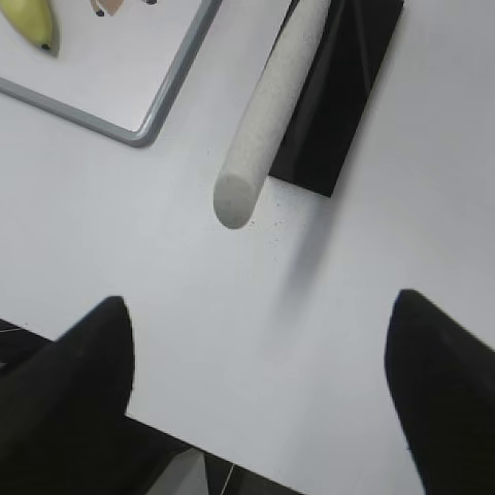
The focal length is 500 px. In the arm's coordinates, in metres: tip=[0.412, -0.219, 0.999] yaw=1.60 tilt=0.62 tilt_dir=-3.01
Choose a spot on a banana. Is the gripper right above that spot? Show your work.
Banana: at (29, 15)
Where the gripper would land: (278, 327)
Gap right in the picture ≈ -0.171 m
Gap up in the picture ≈ 0.215 m
Picture right, in the arm's axes = (cos(yaw), sin(yaw)) = (cos(1.60), sin(1.60)) = (-0.029, 1.000)
Picture up, in the arm's axes = (-sin(yaw), cos(yaw)) = (-1.000, -0.029)
Move = gap right × picture right + gap up × picture up = -0.171 × (-0.029, 1.000) + 0.215 × (-1.000, -0.029) = (-0.210, -0.177) m
Target = tip + move = (0.412, -0.219) + (-0.210, -0.177) = (0.202, -0.396) m
Length of the move = √((-0.210)² + (-0.177)²) = 0.275 m
Lined up (within 0.02 m)? 0.275 ≥ 0.02, so no
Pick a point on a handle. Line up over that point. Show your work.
Handle: at (265, 121)
Where the gripper would land: (278, 327)
Gap right in the picture ≈ -0.001 m
Gap up in the picture ≈ 0.086 m
Picture right, in the arm's axes = (cos(yaw), sin(yaw)) = (cos(1.60), sin(1.60)) = (-0.029, 1.000)
Picture up, in the arm's axes = (-sin(yaw), cos(yaw)) = (-1.000, -0.029)
Move = gap right × picture right + gap up × picture up = -0.001 × (-0.029, 1.000) + 0.086 × (-1.000, -0.029) = (-0.086, -0.003) m
Target = tip + move = (0.412, -0.219) + (-0.086, -0.003) = (0.326, -0.222) m
Length of the move = √((-0.086)² + (-0.003)²) = 0.086 m
Lined up before the move (within 0.02 m)? 0.086 ≥ 0.02, so no
